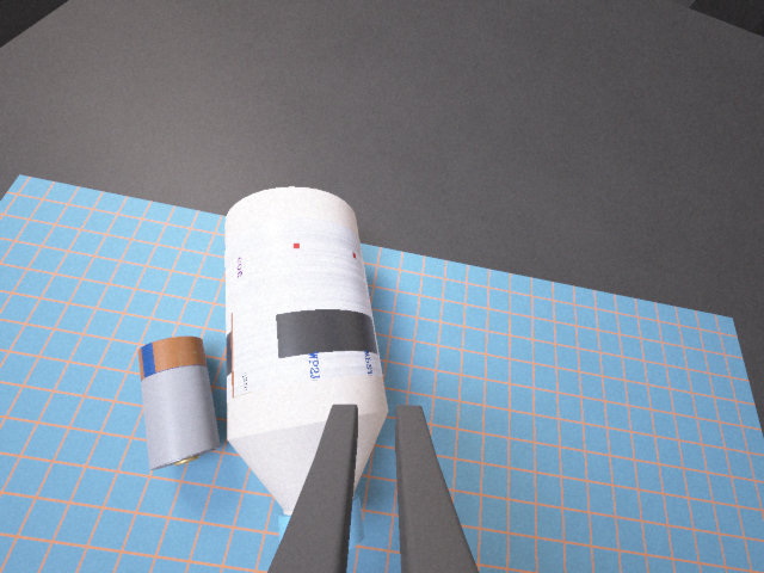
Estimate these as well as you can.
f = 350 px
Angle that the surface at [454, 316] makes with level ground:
0 degrees
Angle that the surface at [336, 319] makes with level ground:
27 degrees
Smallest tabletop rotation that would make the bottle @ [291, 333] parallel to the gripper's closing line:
79 degrees
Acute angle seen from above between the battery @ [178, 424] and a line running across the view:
71 degrees
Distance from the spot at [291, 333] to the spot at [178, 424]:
65 millimetres
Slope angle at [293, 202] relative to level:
4 degrees
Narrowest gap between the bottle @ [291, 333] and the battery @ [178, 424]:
12 millimetres
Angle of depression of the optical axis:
67 degrees
